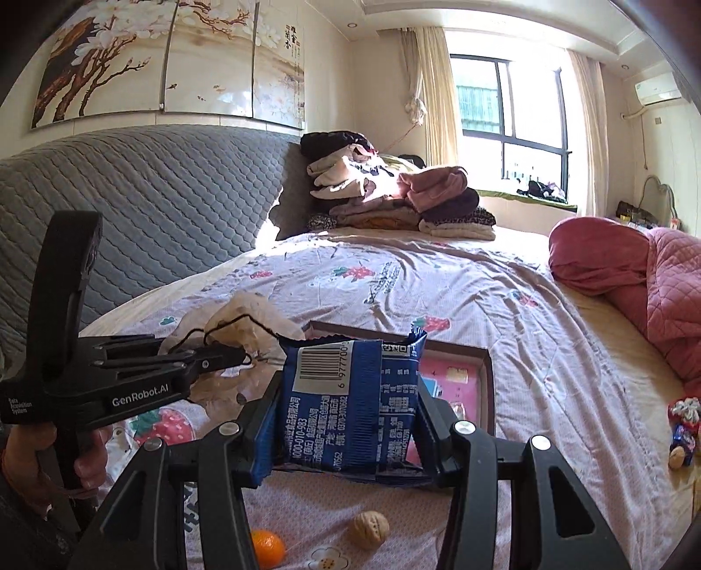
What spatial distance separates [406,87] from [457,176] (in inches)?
76.54

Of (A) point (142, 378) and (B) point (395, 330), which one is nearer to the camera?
(A) point (142, 378)

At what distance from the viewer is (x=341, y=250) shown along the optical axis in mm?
908

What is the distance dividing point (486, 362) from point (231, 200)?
1.04m

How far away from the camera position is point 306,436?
0.277ft

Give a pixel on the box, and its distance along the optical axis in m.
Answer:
[484, 386], 0.317 m

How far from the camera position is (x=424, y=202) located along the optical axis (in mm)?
1150

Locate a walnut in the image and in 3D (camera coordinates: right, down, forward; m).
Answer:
[369,529], at (0.017, 0.173, 0.157)

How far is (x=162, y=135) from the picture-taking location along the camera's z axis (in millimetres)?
623

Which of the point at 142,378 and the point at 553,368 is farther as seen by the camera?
the point at 553,368

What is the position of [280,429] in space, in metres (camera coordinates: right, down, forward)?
(-0.024, 0.044, 0.088)

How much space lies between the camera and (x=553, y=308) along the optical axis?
0.49 metres

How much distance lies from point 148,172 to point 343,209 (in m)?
0.98

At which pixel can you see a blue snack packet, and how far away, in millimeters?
(351, 395), 91 millimeters

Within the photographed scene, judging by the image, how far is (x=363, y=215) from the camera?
1346 mm

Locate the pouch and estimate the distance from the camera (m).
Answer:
(250, 320), 0.170 m

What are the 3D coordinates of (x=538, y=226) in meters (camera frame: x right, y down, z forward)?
(2.000, -0.845, 2.218)

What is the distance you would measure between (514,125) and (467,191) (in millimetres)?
2604

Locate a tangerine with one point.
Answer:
[267,546]

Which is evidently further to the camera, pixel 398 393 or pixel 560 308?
pixel 560 308

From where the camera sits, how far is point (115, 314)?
515 mm

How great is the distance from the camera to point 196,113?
2.851 feet
